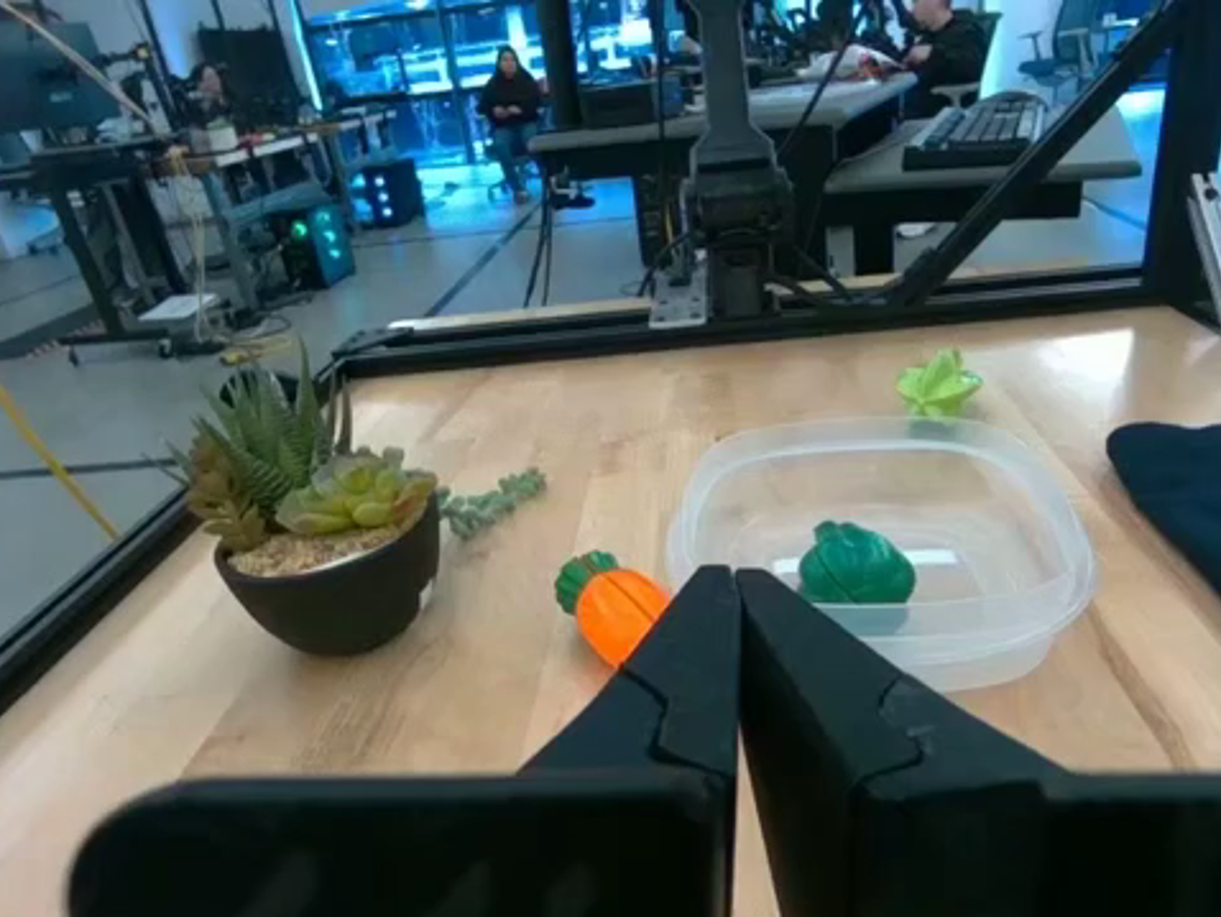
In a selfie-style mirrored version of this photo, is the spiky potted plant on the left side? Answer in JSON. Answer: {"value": "no"}
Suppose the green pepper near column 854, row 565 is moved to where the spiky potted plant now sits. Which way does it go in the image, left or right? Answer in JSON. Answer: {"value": "left"}
